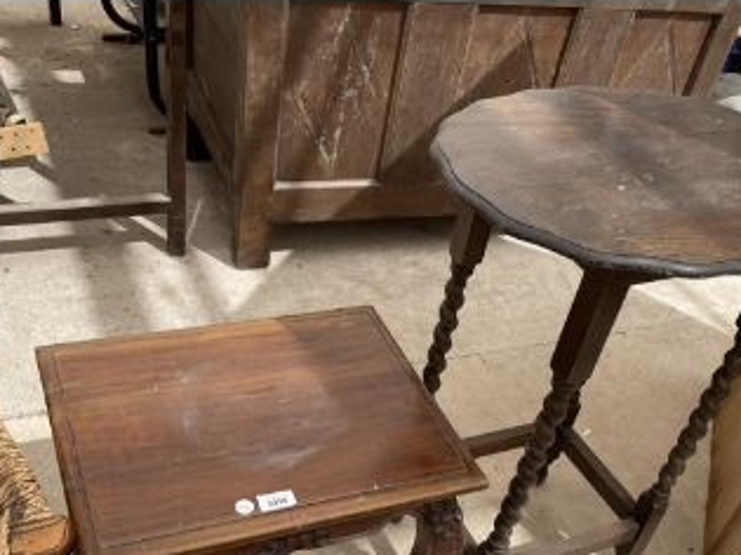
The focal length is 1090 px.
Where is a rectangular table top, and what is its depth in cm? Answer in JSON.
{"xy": [241, 436], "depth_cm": 129.6}
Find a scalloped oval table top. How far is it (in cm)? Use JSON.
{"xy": [650, 182], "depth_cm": 131.6}
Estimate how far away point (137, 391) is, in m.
1.326
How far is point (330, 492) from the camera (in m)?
1.248
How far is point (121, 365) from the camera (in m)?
1.354
